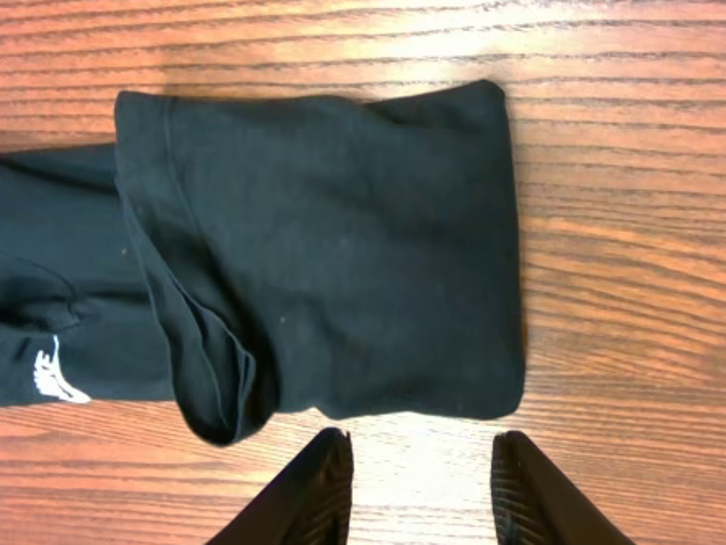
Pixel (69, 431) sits three hundred thirty-five millimetres from the camera.
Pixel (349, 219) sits two hundred thirty-nine millimetres from the camera.
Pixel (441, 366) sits two hundred fifty-five millimetres from the camera.
